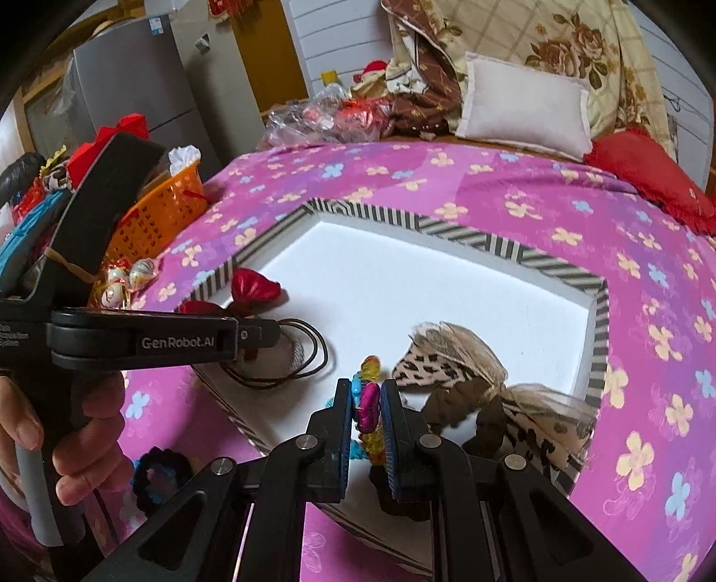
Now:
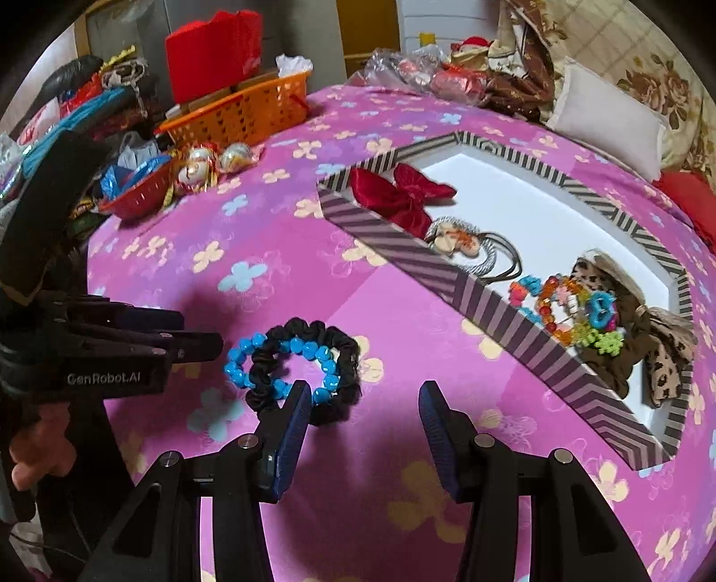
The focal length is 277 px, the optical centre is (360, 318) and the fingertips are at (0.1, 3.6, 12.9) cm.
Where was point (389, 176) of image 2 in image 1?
[225, 291]
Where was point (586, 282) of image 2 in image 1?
[423, 364]
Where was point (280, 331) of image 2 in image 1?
[147, 457]
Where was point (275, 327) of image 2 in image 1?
[144, 455]
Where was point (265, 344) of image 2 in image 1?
[139, 467]
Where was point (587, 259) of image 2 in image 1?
[421, 335]
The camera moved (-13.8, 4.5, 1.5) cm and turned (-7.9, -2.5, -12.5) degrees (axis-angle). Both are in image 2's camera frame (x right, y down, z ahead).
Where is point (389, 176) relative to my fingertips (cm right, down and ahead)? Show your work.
Match in image 1: (225, 291)
Lens distortion: too large to triangulate
Depth ~ 25.8 cm
Right of the camera ~ 3.1 cm
Down from the camera ~ -14.7 cm
From the fingertips = (right, down, depth) - fingertips = (3.1, -14.7, 25.8) - (0.1, 3.6, 12.9) = (3.0, -18.3, 12.9) cm
If I closed now, would that point be between the fingertips? no
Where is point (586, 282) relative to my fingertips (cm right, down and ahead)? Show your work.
Match in image 1: (423, 364)
Lens distortion: too large to triangulate
Depth ~ 16.4 cm
Right of the camera ~ 18.0 cm
Down from the camera ~ -2.8 cm
From the fingertips = (right, down, depth) - fingertips = (18.0, -2.8, 16.4) - (0.1, 3.6, 12.9) = (17.9, -6.4, 3.5) cm
If I closed now, would that point be between the fingertips? no
